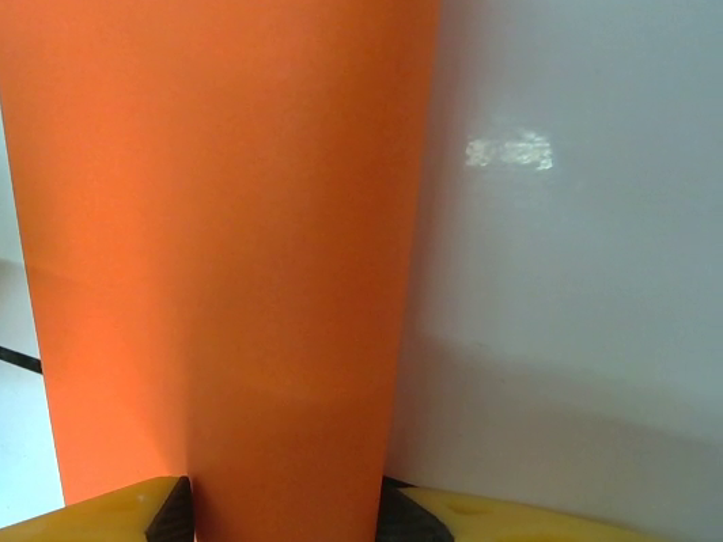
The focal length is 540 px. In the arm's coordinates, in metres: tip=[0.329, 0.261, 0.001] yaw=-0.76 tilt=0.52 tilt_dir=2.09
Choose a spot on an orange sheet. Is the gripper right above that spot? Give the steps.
Orange sheet: at (214, 128)
Spot straight below the gripper: (299, 501)
Offset right in the picture: about -0.005 m
Offset up in the picture: about 0.062 m
Picture right, in the arm's axes = (cos(yaw), sin(yaw)) = (cos(-0.76), sin(-0.76)) = (0.725, -0.689)
Picture up, in the arm's axes = (-sin(yaw), cos(yaw)) = (0.689, 0.725)
Move = offset right * picture right + offset up * picture up = -0.005 * (0.725, -0.689) + 0.062 * (0.689, 0.725) = (0.039, 0.048) m
New position = tip + move = (0.329, 0.261) + (0.039, 0.048) = (0.368, 0.309) m
Length of the move = sqrt(0.039^2 + 0.048^2) = 0.062 m
Lined up (within 0.02 m)? 0.062 >= 0.02, so no
